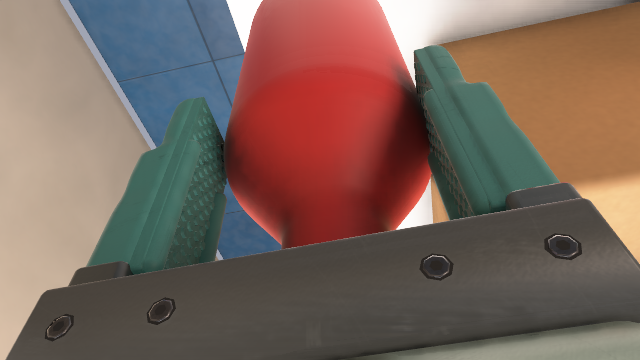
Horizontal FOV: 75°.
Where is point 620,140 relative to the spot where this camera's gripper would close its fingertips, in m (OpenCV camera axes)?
(0.188, 0.002, 0.107)

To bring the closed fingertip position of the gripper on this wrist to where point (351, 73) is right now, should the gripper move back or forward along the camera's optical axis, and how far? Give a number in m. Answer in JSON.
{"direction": "back", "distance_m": 0.025}

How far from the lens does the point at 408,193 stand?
5.18 inches

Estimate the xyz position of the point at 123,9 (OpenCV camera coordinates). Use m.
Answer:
(-0.517, -0.448, 1.099)

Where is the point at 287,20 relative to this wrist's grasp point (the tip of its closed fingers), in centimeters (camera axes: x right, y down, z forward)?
(-1.1, -3.6, 1.2)

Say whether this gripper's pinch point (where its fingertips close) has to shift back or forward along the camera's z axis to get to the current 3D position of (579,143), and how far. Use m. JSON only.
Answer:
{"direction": "forward", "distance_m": 0.113}

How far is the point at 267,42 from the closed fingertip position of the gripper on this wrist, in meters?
0.032

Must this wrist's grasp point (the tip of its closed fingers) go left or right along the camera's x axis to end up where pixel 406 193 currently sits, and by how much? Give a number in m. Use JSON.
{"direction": "right", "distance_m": 0.029}

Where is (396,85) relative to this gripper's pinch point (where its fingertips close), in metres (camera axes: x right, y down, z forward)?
(0.026, -0.003, -0.020)

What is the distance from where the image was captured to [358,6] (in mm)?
175

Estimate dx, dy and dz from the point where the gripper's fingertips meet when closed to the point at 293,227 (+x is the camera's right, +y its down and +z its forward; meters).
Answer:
(-0.005, 0.039, -0.037)

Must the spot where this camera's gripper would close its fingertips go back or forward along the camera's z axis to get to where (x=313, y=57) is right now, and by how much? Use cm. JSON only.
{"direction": "back", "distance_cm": 1.9}

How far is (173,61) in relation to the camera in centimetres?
119.7

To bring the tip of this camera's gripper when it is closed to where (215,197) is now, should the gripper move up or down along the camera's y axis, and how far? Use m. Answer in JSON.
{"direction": "down", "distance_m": 0.032}

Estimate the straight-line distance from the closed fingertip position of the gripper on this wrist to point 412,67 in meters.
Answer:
0.302

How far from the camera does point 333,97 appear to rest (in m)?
0.122

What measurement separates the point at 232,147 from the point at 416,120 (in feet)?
0.195

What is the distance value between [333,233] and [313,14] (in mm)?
95

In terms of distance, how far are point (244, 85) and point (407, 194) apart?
6.7 centimetres

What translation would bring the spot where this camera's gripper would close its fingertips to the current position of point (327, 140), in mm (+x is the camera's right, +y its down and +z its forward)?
(4, 15, -32)
